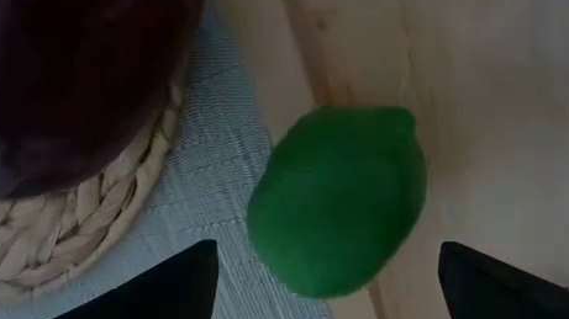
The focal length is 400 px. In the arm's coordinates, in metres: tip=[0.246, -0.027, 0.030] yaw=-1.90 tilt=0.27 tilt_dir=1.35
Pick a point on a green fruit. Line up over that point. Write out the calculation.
Green fruit: at (337, 201)
Going straight down, the gripper lands at: (339, 256)
Gap right in the image ≈ -0.002 m
Gap up in the image ≈ 0.015 m
Image right, in the arm's axes = (cos(yaw), sin(yaw)) = (cos(-1.90), sin(-1.90)) = (-0.323, -0.946)
Image up, in the arm's axes = (-sin(yaw), cos(yaw)) = (0.946, -0.323)
Move = gap right · image right + gap up · image up = -0.002 · (-0.323, -0.946) + 0.015 · (0.946, -0.323) = (0.015, -0.003) m
Target = tip + move = (0.246, -0.027) + (0.015, -0.003) = (0.261, -0.030) m
Distance to move = √(0.015² + (-0.003)²) = 0.015 m
Already lined up (within 0.02 m)? 0.015 < 0.02, so yes
